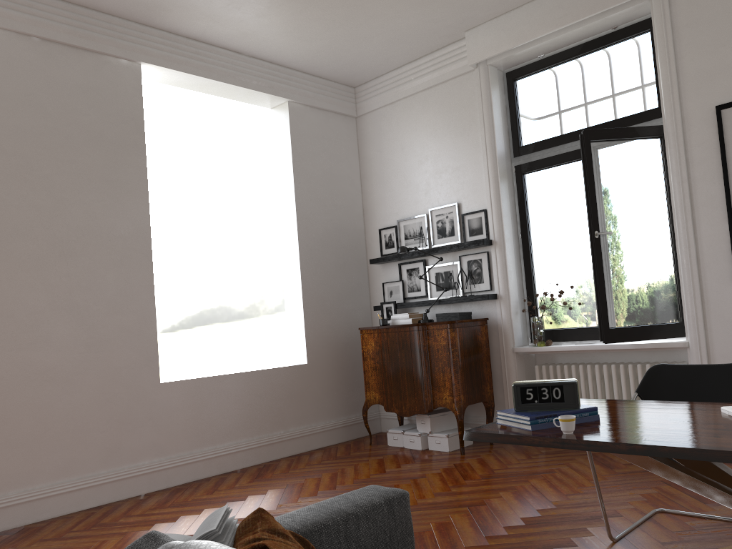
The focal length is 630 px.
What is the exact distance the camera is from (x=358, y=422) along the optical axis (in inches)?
274

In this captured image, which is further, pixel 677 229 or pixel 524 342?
pixel 524 342

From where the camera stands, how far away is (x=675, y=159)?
4.95 metres

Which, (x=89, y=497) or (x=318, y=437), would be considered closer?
(x=89, y=497)

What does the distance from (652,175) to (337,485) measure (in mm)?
3585

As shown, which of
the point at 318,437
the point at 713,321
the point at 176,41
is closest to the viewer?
the point at 713,321

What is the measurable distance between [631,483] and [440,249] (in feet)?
9.40

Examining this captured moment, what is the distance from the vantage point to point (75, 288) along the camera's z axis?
4.95m

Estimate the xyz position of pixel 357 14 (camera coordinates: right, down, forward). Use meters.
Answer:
(-0.08, -2.45, 5.66)

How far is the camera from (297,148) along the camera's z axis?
22.1 ft

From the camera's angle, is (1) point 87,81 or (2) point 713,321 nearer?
(2) point 713,321

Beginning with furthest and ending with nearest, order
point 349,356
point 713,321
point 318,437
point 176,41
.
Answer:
point 349,356 → point 318,437 → point 176,41 → point 713,321

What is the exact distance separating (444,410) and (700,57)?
3.72 m

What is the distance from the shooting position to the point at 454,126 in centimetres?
644

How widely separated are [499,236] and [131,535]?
13.1 ft

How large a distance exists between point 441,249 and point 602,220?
169cm

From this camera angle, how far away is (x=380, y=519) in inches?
83.2

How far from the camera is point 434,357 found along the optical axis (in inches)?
231

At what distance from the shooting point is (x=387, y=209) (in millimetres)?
7102

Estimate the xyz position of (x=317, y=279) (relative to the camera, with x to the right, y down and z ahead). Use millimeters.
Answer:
(-515, -98, 6765)

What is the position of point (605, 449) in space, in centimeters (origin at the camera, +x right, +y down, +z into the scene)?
(85, 58, 226)

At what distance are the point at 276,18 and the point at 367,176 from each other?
2.17 m

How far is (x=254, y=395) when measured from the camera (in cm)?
604
